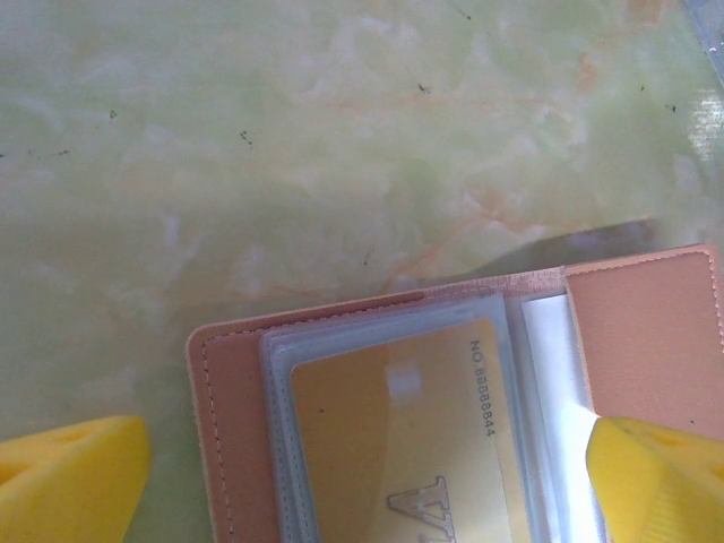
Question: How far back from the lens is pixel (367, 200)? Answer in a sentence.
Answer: Pixel (367, 200) lies at roughly 0.118 m from the camera.

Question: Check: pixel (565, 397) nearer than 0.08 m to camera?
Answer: No

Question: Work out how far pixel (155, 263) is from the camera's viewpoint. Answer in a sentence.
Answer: Pixel (155, 263) has a depth from the camera of 0.099 m.

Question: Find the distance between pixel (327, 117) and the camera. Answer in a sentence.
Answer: From where the picture was taken, pixel (327, 117) is about 0.116 m away.

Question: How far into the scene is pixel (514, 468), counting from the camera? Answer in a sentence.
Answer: In camera coordinates, pixel (514, 468) has a depth of 0.115 m.

